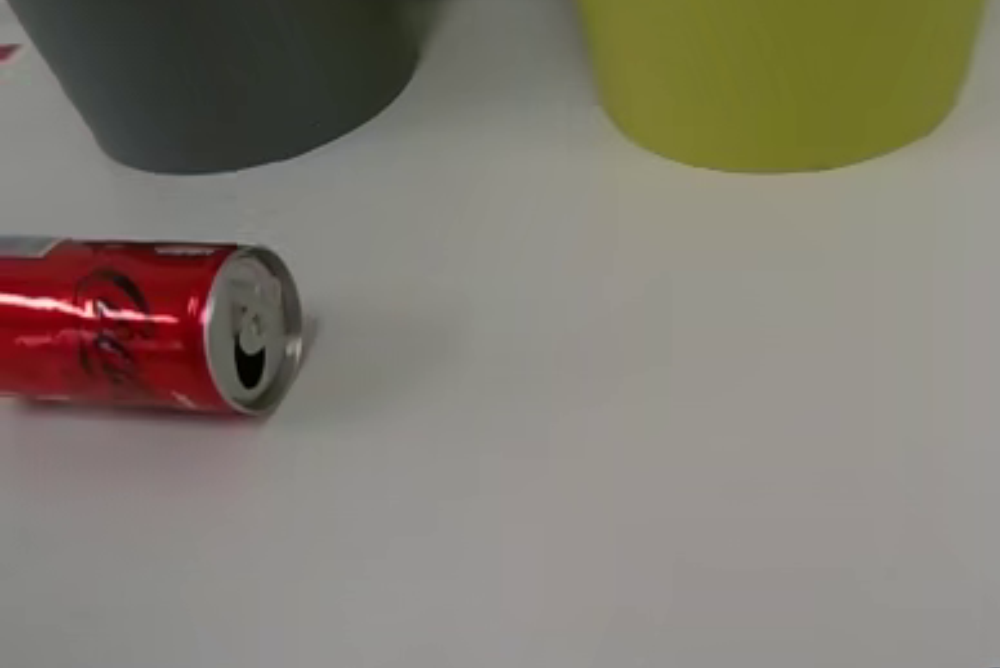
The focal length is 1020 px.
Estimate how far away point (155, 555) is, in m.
0.290
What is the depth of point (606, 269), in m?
0.360
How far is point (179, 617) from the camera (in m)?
0.274
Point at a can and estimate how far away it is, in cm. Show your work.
Pixel: (140, 323)
Edges: (146, 409), (149, 244)
Size in the image = √((149 - 146)² + (409 - 244)²) = 165 px
Actual size ≈ 5.1 cm
Distance = focal length · actual size / size in the image = 1020 · 5.1 / 165 = 31.5 cm
